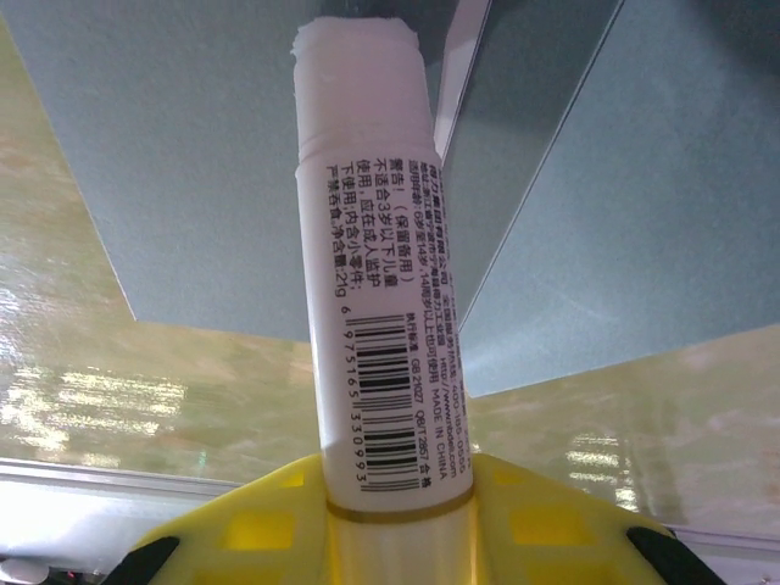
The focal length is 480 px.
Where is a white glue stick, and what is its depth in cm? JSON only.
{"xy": [391, 405], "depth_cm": 7.1}
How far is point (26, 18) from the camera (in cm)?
8.9
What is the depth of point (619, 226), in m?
0.12
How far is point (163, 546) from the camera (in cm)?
6.2
